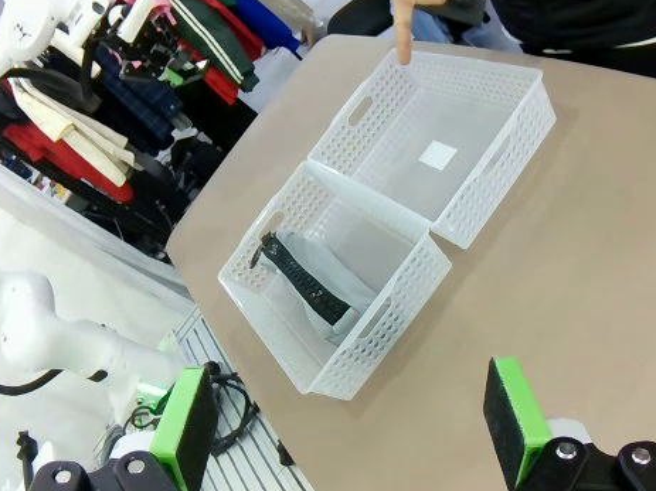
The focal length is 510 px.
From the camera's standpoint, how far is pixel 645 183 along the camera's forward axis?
0.44 metres

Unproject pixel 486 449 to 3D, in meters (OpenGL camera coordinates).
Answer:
(0.142, -0.186, -0.427)

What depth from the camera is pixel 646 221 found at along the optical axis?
0.42m

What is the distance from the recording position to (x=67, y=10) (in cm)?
67.0

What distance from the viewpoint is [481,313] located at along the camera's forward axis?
504 mm

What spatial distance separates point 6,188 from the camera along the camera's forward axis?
177.5cm

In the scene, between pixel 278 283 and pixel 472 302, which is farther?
pixel 278 283

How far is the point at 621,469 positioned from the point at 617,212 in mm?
434

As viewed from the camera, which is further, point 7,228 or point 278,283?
point 7,228

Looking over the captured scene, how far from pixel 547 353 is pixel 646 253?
13.0 centimetres

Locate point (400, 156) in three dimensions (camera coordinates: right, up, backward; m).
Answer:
(0.101, 0.125, -0.711)

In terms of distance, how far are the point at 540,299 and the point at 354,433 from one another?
24.2 centimetres

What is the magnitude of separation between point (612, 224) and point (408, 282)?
0.21m

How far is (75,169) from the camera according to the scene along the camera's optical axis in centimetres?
202.2

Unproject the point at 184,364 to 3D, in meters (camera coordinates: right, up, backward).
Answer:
(-0.310, -0.258, -1.067)

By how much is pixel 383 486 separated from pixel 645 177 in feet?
1.33

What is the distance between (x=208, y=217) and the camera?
102.3 cm

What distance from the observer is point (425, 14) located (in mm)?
1992

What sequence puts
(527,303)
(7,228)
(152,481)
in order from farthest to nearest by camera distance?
(7,228) > (527,303) > (152,481)

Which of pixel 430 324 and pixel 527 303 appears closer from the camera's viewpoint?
pixel 527 303

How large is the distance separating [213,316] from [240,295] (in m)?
0.16

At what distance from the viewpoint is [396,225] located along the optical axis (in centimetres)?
62.1

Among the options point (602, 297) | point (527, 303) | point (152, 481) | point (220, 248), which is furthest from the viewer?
point (220, 248)
